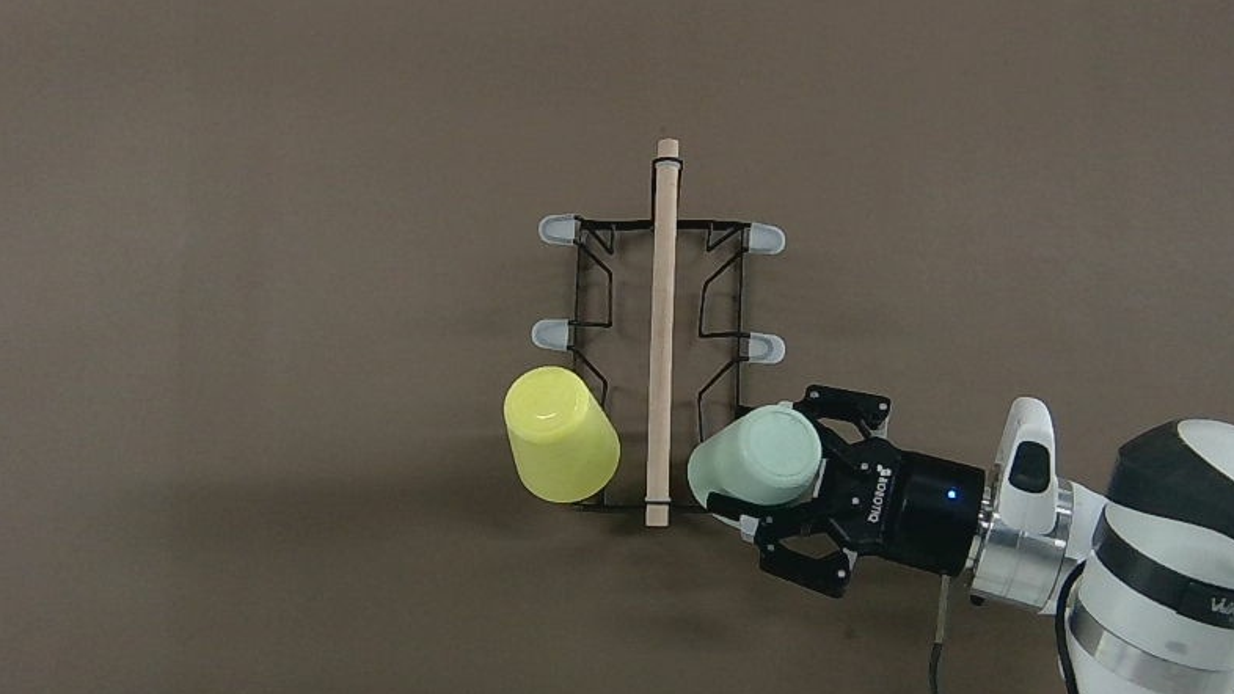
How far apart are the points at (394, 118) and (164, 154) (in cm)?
18.8
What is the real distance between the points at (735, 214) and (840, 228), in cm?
8.7
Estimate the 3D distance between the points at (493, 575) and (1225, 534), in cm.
52.0
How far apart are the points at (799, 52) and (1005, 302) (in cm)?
26.4
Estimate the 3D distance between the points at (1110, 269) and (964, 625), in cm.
31.0
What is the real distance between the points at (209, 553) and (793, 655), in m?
0.462
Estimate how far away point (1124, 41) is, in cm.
88.5
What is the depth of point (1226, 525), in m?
0.519
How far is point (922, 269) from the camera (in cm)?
87.3
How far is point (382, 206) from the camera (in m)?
0.876
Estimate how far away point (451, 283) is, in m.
0.869
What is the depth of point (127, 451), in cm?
84.5
